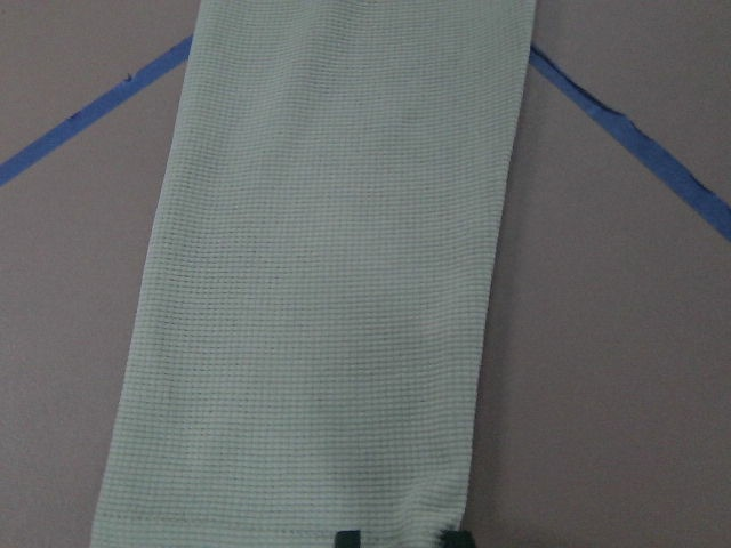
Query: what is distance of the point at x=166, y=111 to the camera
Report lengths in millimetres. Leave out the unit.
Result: 222
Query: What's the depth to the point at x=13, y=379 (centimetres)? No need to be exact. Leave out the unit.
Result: 19
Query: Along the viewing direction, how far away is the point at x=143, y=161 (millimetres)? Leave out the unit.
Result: 216
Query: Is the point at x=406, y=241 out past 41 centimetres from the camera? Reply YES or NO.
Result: NO
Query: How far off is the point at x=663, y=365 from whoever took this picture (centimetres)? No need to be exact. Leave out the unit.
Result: 17
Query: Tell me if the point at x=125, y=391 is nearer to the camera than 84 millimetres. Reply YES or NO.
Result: NO
